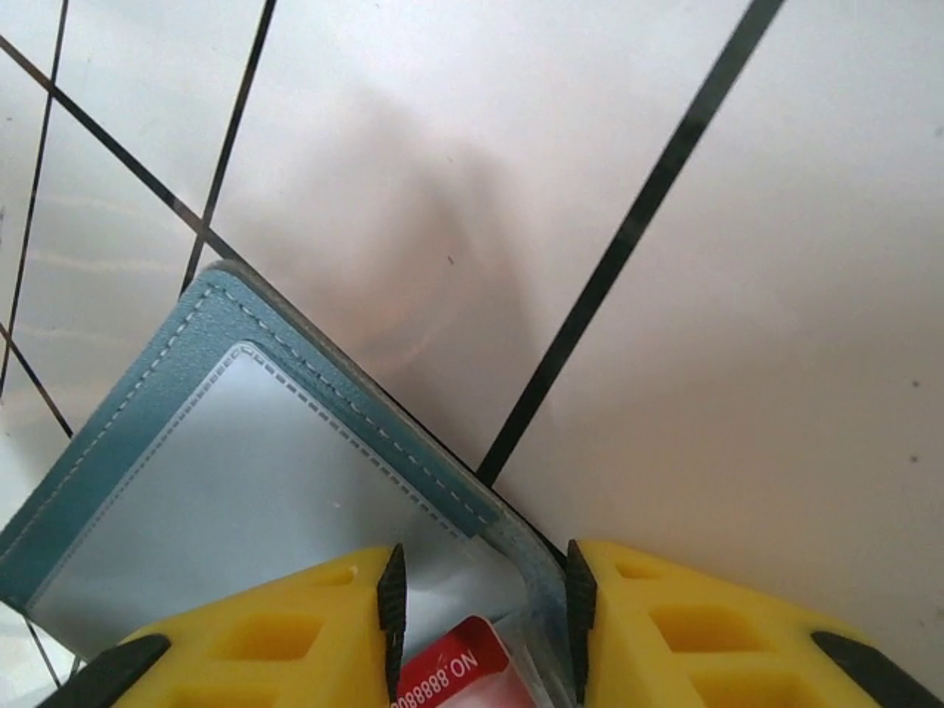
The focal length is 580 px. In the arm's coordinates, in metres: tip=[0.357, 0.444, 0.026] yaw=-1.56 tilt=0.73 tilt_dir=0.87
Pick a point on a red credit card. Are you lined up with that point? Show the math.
Red credit card: pixel (463, 670)
Where the gripper would land if lowered vertically: (503, 564)
Error right in the picture ≈ -0.003 m
Error up in the picture ≈ -0.016 m
Picture right, in the arm's axes = (cos(yaw), sin(yaw)) = (cos(-1.56), sin(-1.56)) = (0.011, -1.000)
Picture up, in the arm's axes = (-sin(yaw), cos(yaw)) = (1.000, 0.011)
Move = error right · picture right + error up · picture up = -0.003 · (0.011, -1.000) + (-0.016) · (1.000, 0.011) = (-0.016, 0.003) m
New position = tip + move = (0.357, 0.444) + (-0.016, 0.003) = (0.341, 0.447) m
Distance to move = √((-0.016)² + 0.003²) = 0.016 m
Lined up (within 0.02 m)? 0.016 < 0.02, so yes
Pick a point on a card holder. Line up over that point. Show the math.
Card holder: pixel (244, 457)
Where the gripper would land if lowered vertically: (503, 564)
Error right in the picture ≈ -0.039 m
Error up in the picture ≈ 0.017 m
Picture right, in the arm's axes = (cos(yaw), sin(yaw)) = (cos(-1.56), sin(-1.56)) = (0.011, -1.000)
Picture up, in the arm's axes = (-sin(yaw), cos(yaw)) = (1.000, 0.011)
Move = error right · picture right + error up · picture up = -0.039 · (0.011, -1.000) + 0.017 · (1.000, 0.011) = (0.017, 0.039) m
New position = tip + move = (0.357, 0.444) + (0.017, 0.039) = (0.374, 0.483) m
Distance to move = √(0.017² + 0.039²) = 0.043 m
Lined up already (within 0.02 m)? 0.043 ≥ 0.02, so no
